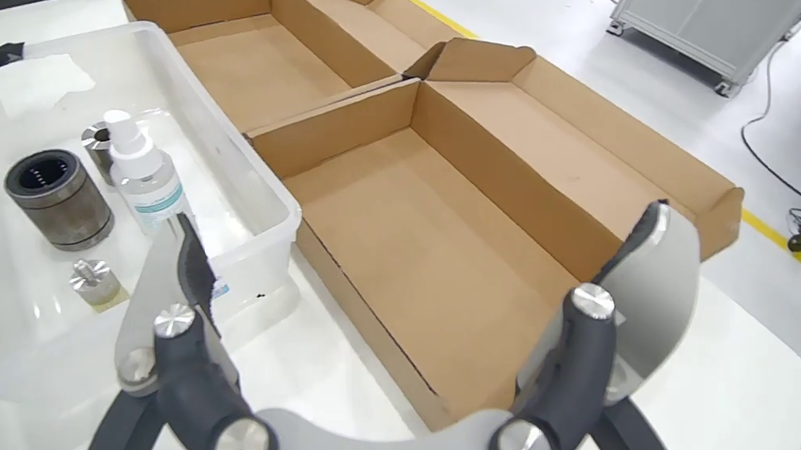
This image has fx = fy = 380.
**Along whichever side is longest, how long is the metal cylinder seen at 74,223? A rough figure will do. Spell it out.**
eight centimetres

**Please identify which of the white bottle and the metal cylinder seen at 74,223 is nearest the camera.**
the white bottle

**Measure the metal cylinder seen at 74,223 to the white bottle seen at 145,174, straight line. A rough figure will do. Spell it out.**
ten centimetres

